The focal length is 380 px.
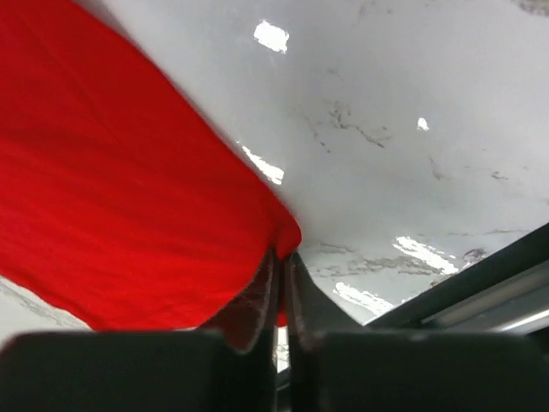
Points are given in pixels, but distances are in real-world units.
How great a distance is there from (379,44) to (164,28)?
0.173 feet

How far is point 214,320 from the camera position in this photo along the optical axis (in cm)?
8.3

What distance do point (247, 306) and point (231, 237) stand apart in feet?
0.183

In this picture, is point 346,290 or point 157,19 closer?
point 157,19

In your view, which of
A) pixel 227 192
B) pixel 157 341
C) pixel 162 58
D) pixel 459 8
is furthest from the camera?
pixel 227 192

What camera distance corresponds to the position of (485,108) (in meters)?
0.092

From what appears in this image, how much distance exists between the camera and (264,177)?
0.123m

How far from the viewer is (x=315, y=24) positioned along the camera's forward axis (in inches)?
3.41

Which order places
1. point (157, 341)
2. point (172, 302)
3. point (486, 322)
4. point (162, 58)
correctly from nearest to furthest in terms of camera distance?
point (157, 341) < point (162, 58) < point (486, 322) < point (172, 302)

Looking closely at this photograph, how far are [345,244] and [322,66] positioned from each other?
0.222 feet

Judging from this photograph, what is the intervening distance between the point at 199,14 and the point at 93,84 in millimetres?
40

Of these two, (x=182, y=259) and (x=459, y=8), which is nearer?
(x=459, y=8)

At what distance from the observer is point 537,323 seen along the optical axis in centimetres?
14.3

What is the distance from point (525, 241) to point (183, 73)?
123 millimetres

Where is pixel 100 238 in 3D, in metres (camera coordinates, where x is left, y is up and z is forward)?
(0.072, -0.013, 0.159)

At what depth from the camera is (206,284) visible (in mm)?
168

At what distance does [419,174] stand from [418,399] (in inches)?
3.51

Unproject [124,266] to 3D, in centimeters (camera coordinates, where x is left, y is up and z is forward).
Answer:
(6.7, -2.7, 17.0)

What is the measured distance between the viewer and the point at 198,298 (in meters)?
0.176

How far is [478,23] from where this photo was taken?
0.079m

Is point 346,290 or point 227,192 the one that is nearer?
point 227,192

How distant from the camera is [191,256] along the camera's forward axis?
157mm

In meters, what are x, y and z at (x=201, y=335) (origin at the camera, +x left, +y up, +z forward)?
(0.007, -0.012, 0.034)
